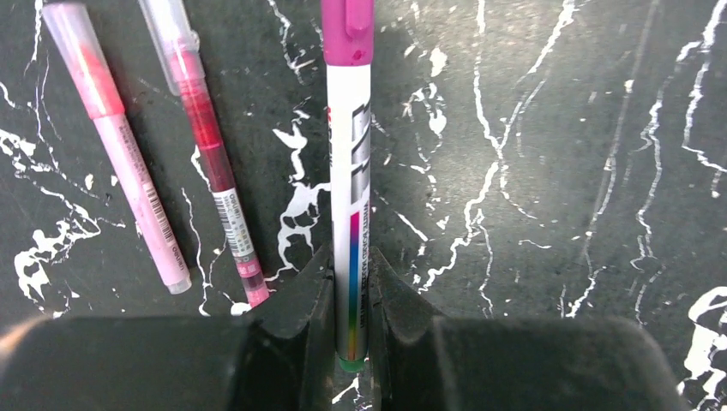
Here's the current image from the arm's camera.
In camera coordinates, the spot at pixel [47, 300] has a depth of 19 centimetres.
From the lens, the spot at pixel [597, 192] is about 15 centimetres away.
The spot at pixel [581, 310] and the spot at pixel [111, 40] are 23 centimetres apart.
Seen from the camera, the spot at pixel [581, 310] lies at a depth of 17 centimetres.
